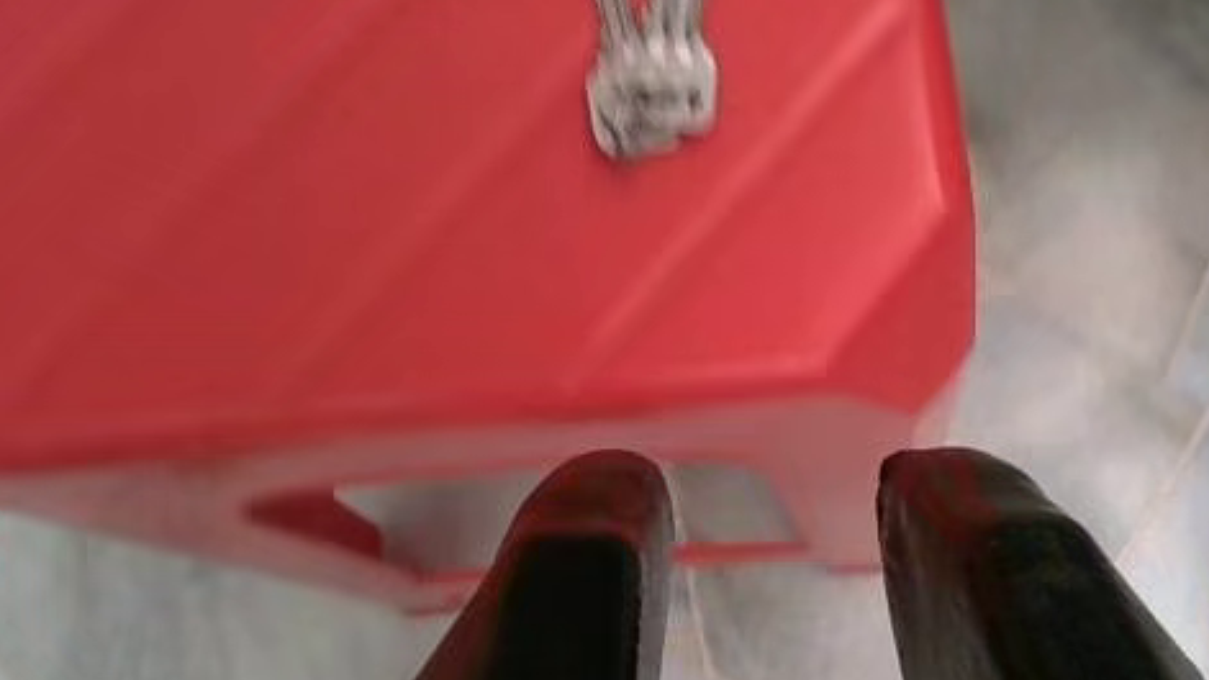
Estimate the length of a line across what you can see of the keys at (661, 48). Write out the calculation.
Real size ≈ 2.5 cm
Edge pixels: (597, 56), (706, 43)
Apparent size = √((706 - 597)² + (56 - 43)²) = 110 px
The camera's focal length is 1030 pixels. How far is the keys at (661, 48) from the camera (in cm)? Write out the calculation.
Distance from the camera = focal length × real size / apparent size = 1030 × 2.5 / 110 = 23.4 cm
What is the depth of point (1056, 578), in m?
0.066
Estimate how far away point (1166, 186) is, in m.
0.680
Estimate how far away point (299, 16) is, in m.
0.240
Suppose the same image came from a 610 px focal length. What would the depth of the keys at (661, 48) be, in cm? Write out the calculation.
Distance from the camera = focal length × real size / apparent size = 610 × 2.5 / 110 = 13.9 cm
